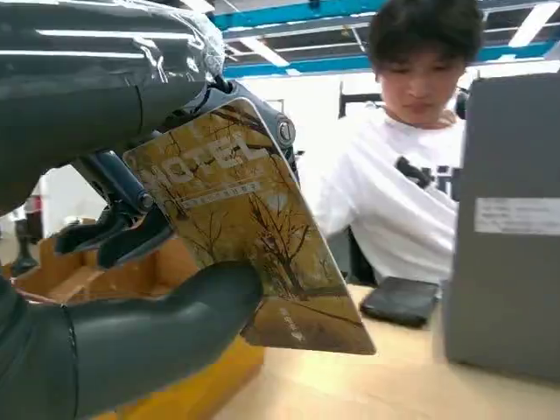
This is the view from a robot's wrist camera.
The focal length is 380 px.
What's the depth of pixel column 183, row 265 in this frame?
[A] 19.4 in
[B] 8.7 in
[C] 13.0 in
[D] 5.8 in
[C]
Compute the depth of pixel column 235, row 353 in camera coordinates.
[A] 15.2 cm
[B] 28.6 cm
[B]
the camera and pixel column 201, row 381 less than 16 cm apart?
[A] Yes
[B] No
[B]
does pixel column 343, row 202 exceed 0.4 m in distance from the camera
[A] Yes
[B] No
[A]
